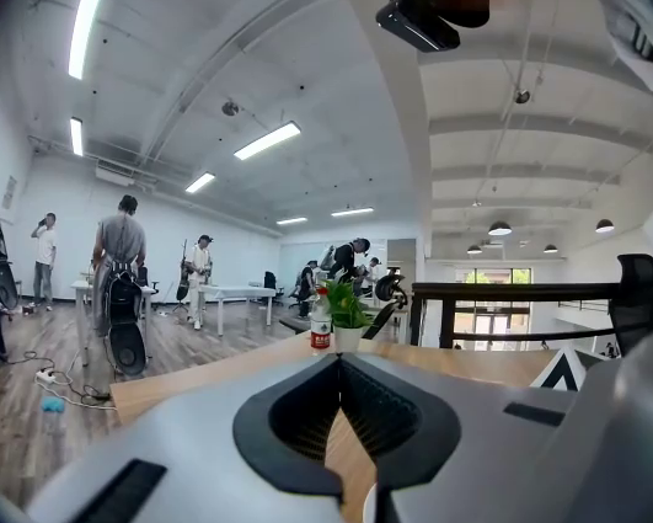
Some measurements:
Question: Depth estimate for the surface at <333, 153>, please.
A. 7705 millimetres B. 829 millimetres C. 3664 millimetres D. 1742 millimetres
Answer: C

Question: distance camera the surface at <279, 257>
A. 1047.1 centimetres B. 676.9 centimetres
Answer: B

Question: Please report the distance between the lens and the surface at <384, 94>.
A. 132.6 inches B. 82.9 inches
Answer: B

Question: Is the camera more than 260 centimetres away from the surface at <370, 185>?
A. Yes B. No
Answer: A

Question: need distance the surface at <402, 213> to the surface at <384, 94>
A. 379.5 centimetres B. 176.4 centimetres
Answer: A

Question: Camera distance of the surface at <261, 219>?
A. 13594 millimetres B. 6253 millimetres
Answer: B

